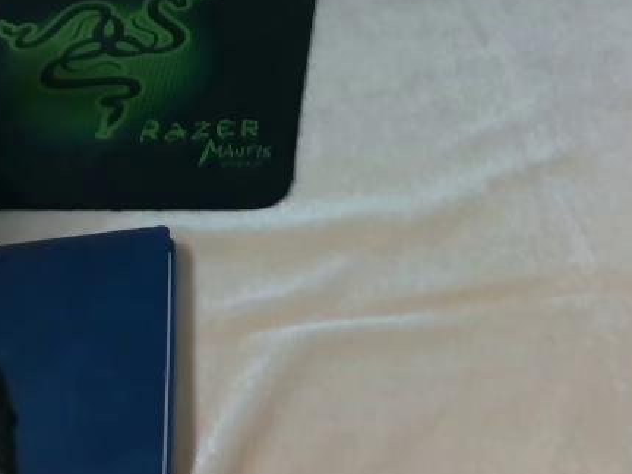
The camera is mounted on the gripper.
[request] so is the navy notebook at [72, 315] left of the tool tip or what
[reply] yes
[request] From where this photo was taken, how far away is the navy notebook at [72, 315]?
[reply] 431 mm
